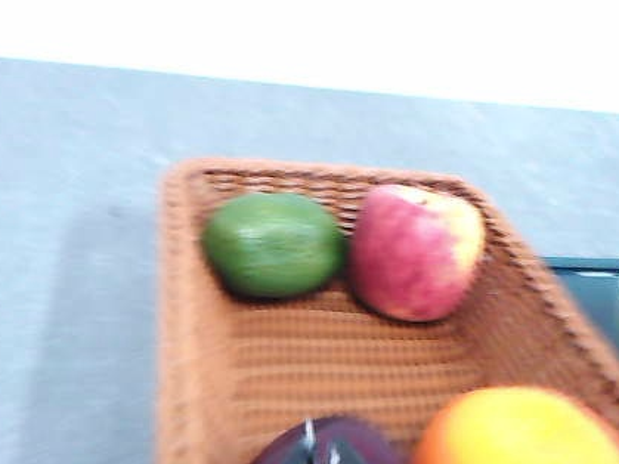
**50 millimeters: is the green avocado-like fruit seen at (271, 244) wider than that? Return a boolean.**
true

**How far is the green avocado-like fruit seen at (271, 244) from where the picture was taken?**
34.9 centimeters, roughly.

